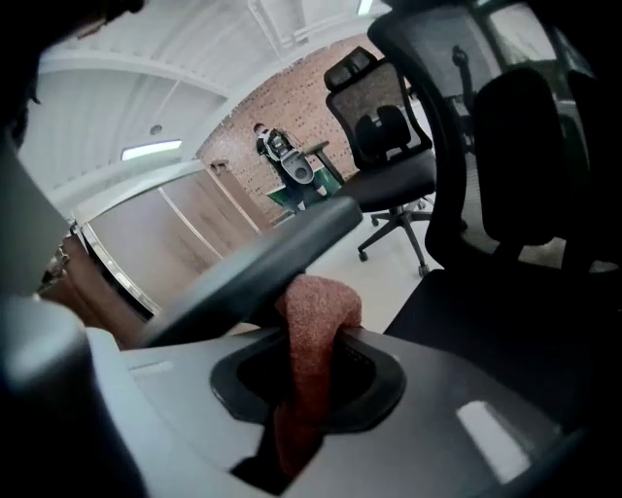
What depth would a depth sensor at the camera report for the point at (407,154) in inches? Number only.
26.7
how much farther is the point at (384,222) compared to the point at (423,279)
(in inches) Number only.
35.9
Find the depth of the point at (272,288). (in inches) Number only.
3.8
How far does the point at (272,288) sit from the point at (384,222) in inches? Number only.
48.3
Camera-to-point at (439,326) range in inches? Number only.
5.5
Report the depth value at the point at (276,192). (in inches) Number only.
89.0
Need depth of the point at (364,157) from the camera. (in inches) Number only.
33.2
